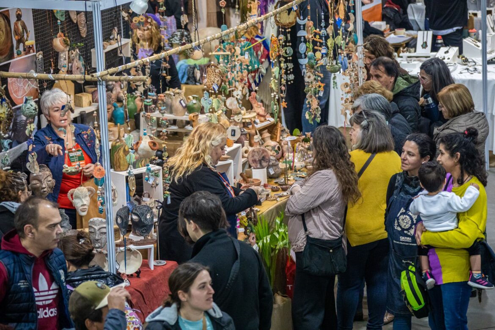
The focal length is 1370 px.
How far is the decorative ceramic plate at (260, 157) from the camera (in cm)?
1060.2
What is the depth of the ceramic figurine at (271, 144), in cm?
1148.4
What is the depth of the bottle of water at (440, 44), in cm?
1845.3
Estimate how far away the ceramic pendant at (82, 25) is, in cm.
989.8
